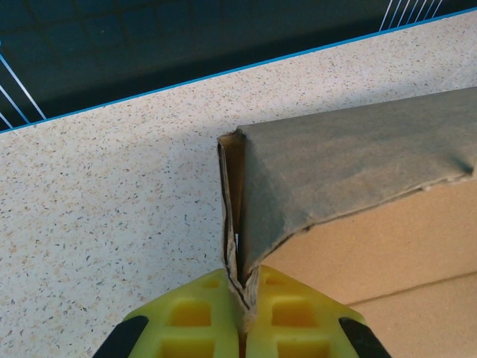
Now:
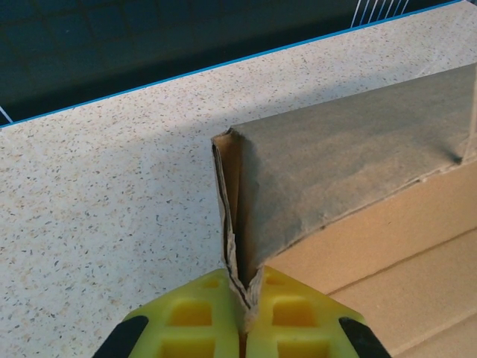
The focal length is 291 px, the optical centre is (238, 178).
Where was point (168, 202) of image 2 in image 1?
[196, 202]
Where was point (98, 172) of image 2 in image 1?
[127, 170]
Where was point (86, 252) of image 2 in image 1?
[116, 248]
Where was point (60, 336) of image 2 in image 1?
[92, 330]
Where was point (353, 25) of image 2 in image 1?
[382, 29]
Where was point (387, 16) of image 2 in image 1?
[418, 20]
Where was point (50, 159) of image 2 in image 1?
[81, 155]
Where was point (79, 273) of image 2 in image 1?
[109, 269]
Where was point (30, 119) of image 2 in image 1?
[63, 116]
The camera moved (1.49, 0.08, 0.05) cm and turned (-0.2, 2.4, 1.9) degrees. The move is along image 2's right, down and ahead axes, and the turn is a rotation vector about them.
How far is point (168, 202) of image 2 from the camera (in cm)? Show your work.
In image 1: (196, 202)
Lens distortion: small
Without the rotation = (196, 202) rotated by (0.2, -2.4, -1.9) degrees = (184, 203)
Shift in x = 184 - 168 = 16 px
Pixels from centre = 184 - 238 = -54 px
Depth = (focal length * move right - pixels from centre * move ahead) / shift = (291 * 1.49 - (-54) * 0.05) / 16 = (433.59 - (-2.7)) / 16 = 436.29 / 16 = 27.3 cm
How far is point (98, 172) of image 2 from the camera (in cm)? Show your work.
In image 1: (127, 170)
Lens distortion: small
Without the rotation = (127, 170) rotated by (0.2, -2.4, -1.9) degrees = (113, 173)
Shift in x = 113 - 98 = 15 px
Pixels from centre = 113 - 238 = -125 px
Depth = (focal length * move right - pixels from centre * move ahead) / shift = (291 * 1.49 - (-125) * 0.05) / 15 = (433.59 - (-6.25)) / 15 = 439.84 / 15 = 29.3 cm
